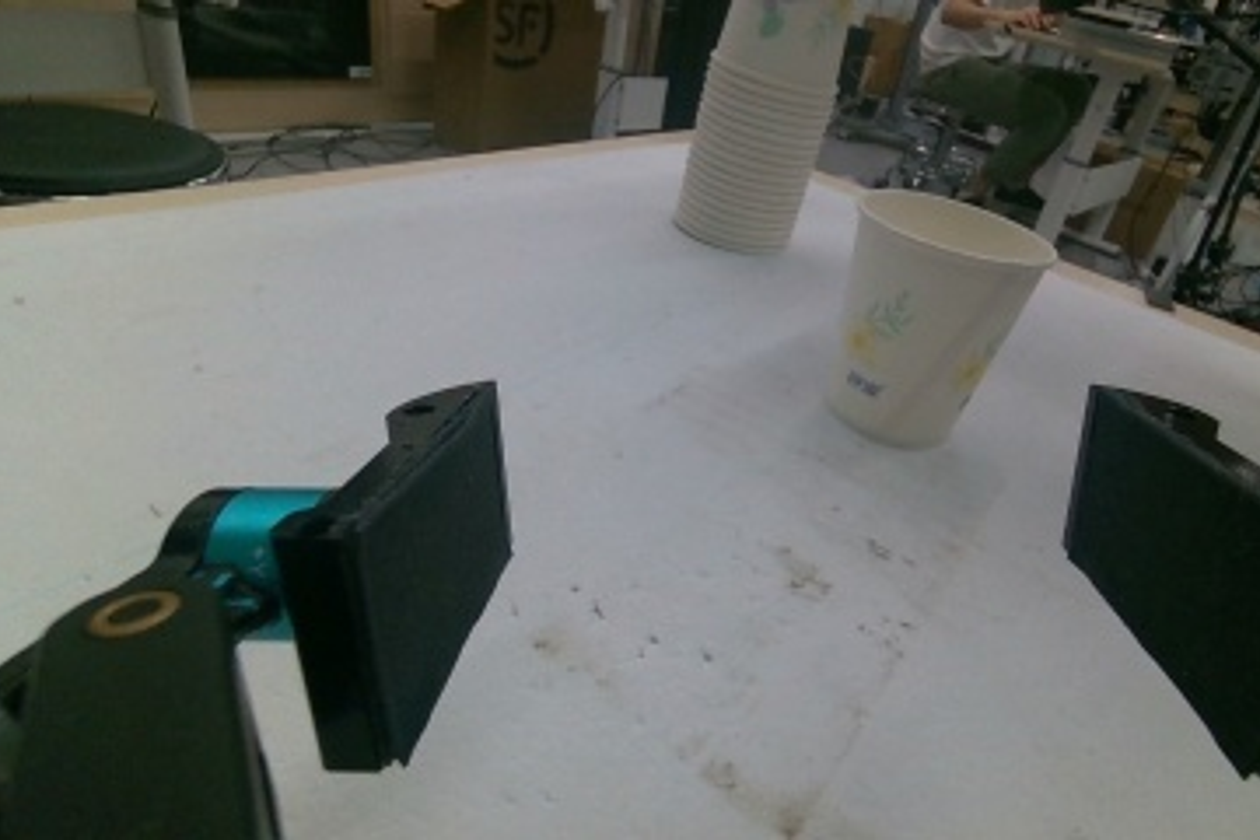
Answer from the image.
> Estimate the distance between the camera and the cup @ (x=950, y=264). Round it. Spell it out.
Ten inches
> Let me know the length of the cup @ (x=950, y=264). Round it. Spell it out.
Four inches
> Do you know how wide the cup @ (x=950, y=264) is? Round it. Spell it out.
Two inches
